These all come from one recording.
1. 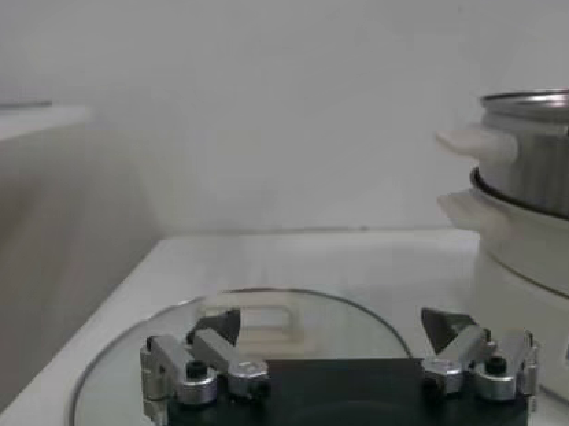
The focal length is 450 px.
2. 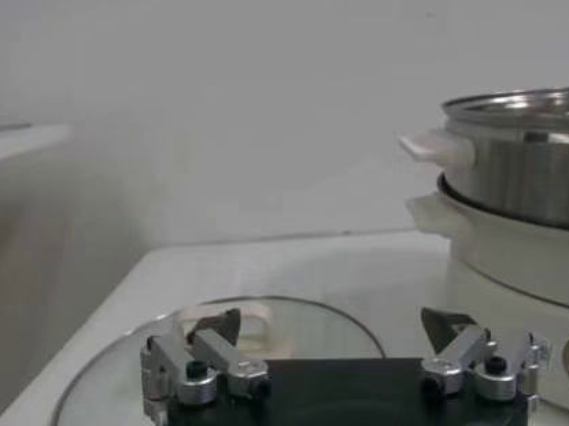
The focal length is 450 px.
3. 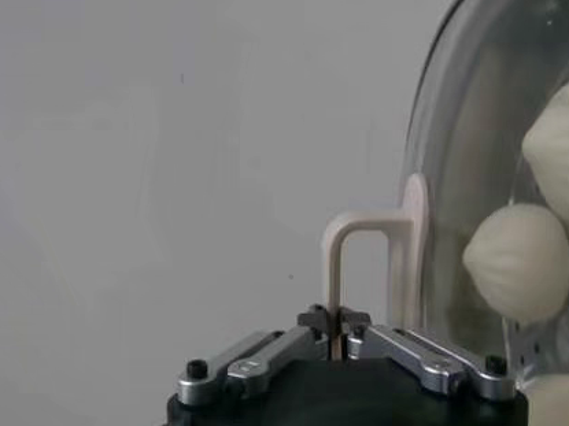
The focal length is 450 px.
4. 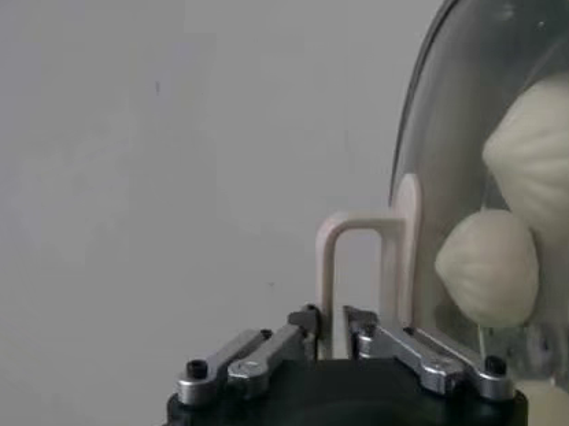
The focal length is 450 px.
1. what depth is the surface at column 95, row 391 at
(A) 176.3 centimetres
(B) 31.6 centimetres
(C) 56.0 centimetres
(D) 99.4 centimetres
(C) 56.0 centimetres
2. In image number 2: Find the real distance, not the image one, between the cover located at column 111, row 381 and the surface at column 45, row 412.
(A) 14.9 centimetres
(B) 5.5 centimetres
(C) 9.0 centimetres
(B) 5.5 centimetres
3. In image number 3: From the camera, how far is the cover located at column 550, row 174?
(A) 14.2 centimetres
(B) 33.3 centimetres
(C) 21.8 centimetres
(C) 21.8 centimetres
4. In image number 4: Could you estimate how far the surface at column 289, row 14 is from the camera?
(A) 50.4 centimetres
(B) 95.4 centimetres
(A) 50.4 centimetres
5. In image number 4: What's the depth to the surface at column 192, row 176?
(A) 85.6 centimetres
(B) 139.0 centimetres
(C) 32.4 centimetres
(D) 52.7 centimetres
(D) 52.7 centimetres
